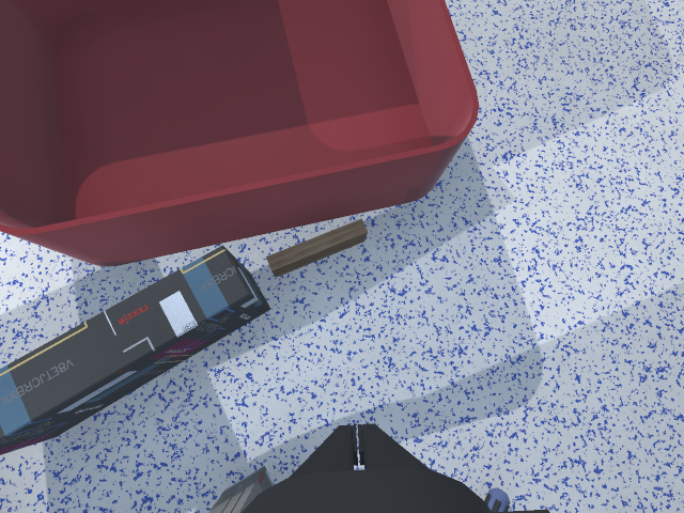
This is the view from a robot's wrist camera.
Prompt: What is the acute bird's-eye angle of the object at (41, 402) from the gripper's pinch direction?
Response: 28 degrees.

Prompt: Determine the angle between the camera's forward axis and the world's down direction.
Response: 13 degrees.

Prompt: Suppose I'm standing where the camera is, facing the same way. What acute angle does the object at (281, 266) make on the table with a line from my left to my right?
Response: 23 degrees.

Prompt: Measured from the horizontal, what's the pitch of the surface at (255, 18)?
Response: 0 degrees.

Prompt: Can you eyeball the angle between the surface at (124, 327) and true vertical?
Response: 90 degrees.

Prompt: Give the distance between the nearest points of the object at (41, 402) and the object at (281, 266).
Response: 0.5 in.

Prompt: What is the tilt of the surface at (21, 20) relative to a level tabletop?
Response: 90 degrees.

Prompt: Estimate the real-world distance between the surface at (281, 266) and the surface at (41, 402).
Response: 5.1 in.

